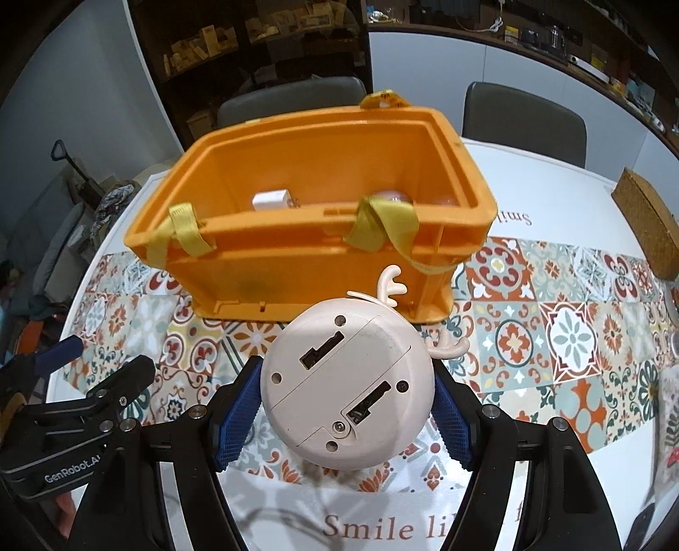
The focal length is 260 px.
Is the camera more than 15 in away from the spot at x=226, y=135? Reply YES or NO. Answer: NO
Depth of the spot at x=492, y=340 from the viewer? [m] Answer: about 0.235 m
